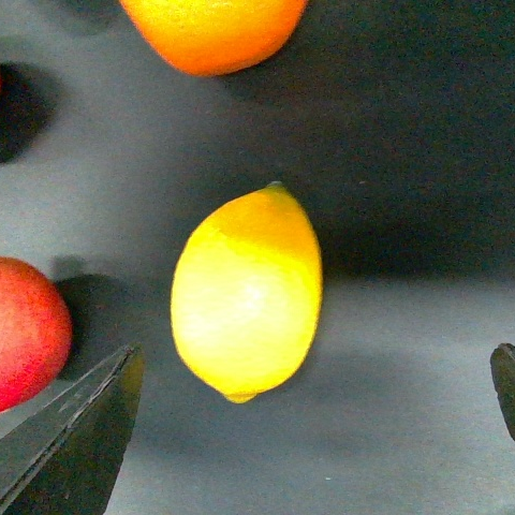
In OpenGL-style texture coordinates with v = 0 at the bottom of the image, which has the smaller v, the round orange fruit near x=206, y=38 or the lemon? The lemon
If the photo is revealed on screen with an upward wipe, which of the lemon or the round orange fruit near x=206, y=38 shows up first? The lemon
